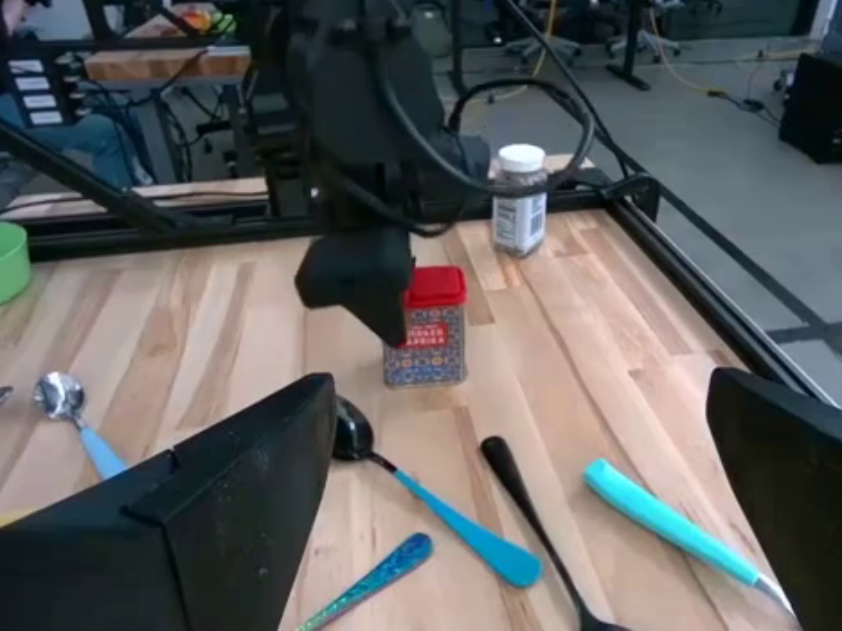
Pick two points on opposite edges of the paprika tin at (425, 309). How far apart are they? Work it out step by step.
True size ≈ 9.0 cm
Edges: (425, 268), (425, 385)
Apparent size = 385 - 268 = 117 px
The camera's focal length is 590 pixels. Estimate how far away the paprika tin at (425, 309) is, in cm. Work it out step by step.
Depth = focal length · true size / apparent size = 590 · 9.0 / 117 = 45.4 cm
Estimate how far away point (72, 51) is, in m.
1.49
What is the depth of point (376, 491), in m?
0.37
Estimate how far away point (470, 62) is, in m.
4.75
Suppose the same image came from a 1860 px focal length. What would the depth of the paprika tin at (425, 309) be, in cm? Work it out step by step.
Depth = focal length · true size / apparent size = 1860 · 9.0 / 117 = 143.1 cm
